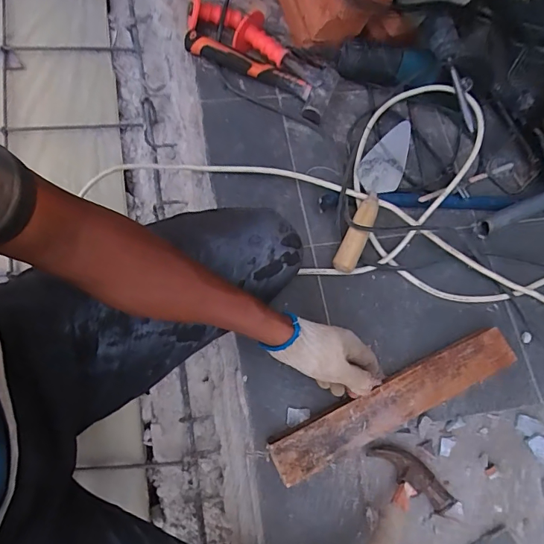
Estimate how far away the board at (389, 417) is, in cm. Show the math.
Endpoints: (275, 468), (506, 340)
Actual size ≈ 36.5 cm
Size in pixels = √((506 − 275)² + (468 − 340)²) = 264 px
Focal length ≈ 440 px
Depth = focal length × actual size ÷ size in pixels = 440 × 36.5 ÷ 264 = 60.8 cm
